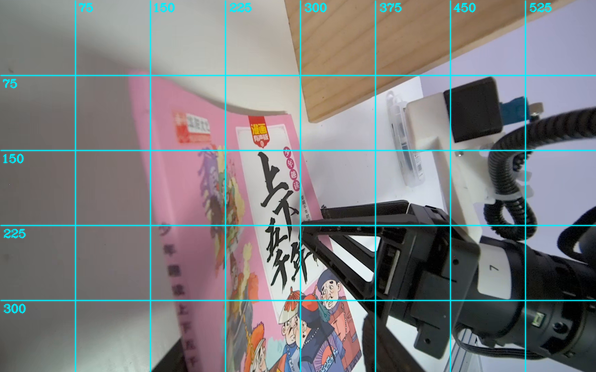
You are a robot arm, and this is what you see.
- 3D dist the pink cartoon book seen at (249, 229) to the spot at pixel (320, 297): 0.099 metres
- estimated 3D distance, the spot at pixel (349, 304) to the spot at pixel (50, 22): 0.284 metres
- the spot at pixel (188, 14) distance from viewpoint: 0.158 metres
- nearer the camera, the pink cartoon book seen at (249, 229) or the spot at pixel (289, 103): The pink cartoon book seen at (249, 229)
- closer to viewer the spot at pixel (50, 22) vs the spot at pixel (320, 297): The spot at pixel (50, 22)
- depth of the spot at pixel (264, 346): 0.152 metres
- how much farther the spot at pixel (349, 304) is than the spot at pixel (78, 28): 0.120 metres
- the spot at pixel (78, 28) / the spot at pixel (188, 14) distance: 0.067 metres
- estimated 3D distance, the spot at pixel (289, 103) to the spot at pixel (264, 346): 0.187 metres
